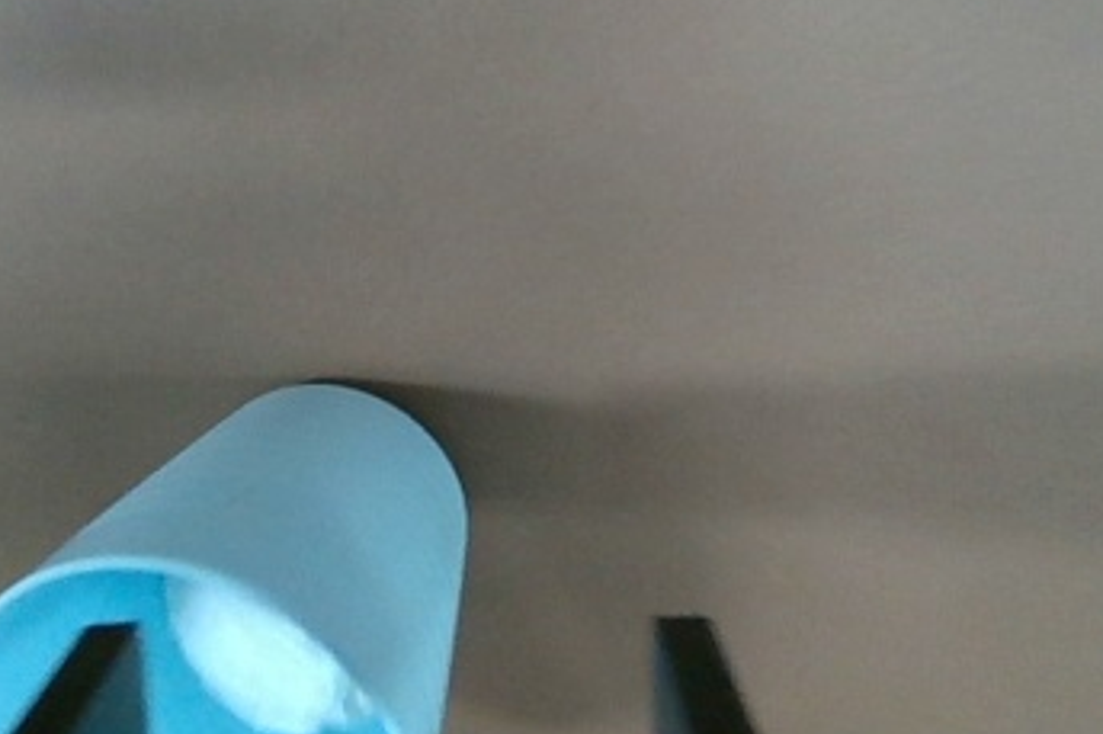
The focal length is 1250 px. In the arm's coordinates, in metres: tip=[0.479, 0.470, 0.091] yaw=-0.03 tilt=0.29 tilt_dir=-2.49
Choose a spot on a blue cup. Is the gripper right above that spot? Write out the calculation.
Blue cup: pixel (286, 565)
Spot straight below the gripper: (400, 661)
Gap right in the image ≈ -0.018 m
Gap up in the image ≈ 0.006 m
Image right, in the arm's axes = (cos(yaw), sin(yaw)) = (cos(-0.03), sin(-0.03)) = (1.000, -0.030)
Image up, in the arm's axes = (-sin(yaw), cos(yaw)) = (0.030, 1.000)
Move = gap right * image right + gap up * image up = -0.018 * (1.000, -0.030) + 0.006 * (0.030, 1.000) = (-0.018, 0.007) m
Target = tip + move = (0.479, 0.470) + (-0.018, 0.007) = (0.461, 0.477) m
Distance to move = sqrt((-0.018)^2 + 0.007^2) = 0.019 m
Lined up (within 0.02 m)? 0.019 < 0.02, so yes
